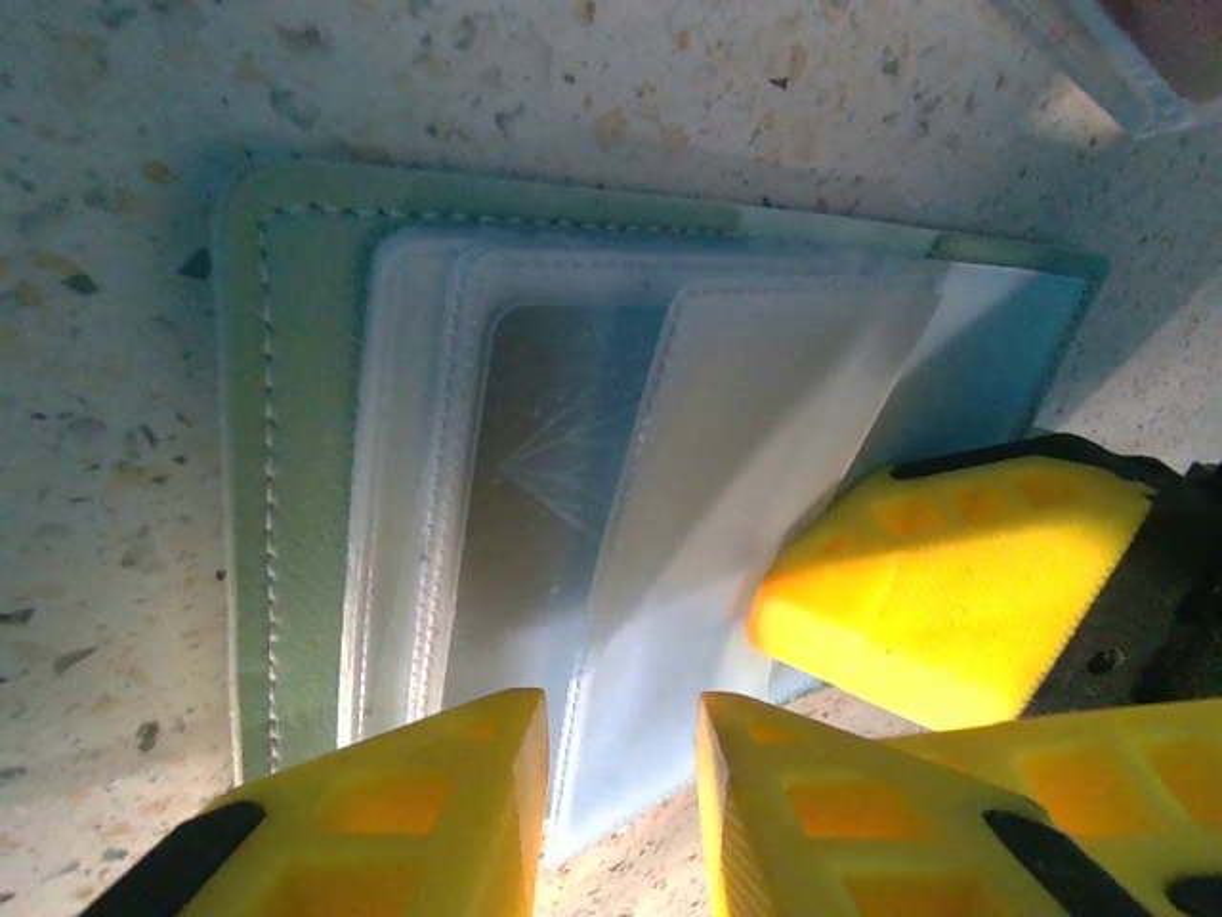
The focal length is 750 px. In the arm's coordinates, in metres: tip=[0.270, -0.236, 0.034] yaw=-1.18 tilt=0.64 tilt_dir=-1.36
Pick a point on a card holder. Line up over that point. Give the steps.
Card holder: pixel (316, 480)
Where the gripper would land: (554, 652)
Gap right in the picture ~ -0.024 m
Gap up in the picture ~ 0.037 m
Picture right, in the arm's axes = (cos(yaw), sin(yaw)) = (cos(-1.18), sin(-1.18)) = (0.381, -0.925)
Picture up, in the arm's axes = (-sin(yaw), cos(yaw)) = (0.925, 0.381)
Move = gap right * picture right + gap up * picture up = -0.024 * (0.381, -0.925) + 0.037 * (0.925, 0.381) = (0.025, 0.036) m
Target = tip + move = (0.270, -0.236) + (0.025, 0.036) = (0.295, -0.200) m
Length of the move = sqrt(0.025**2 + 0.036**2) = 0.044 m
Lined up before moving (within 0.02 m)? 0.044 >= 0.02, so no
